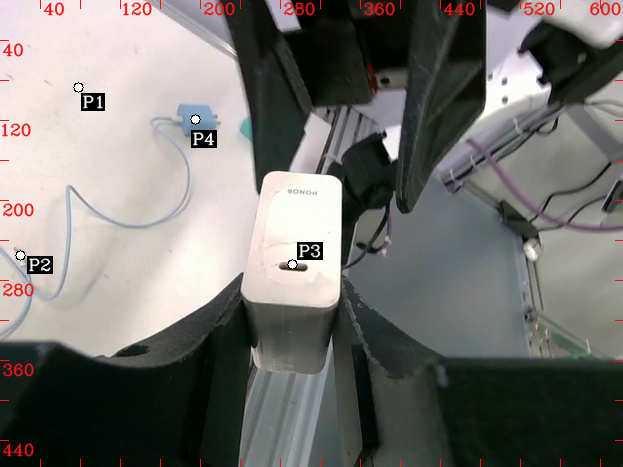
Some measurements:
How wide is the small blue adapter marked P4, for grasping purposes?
51 mm

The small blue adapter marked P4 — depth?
535 mm

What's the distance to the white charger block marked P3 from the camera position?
118 mm

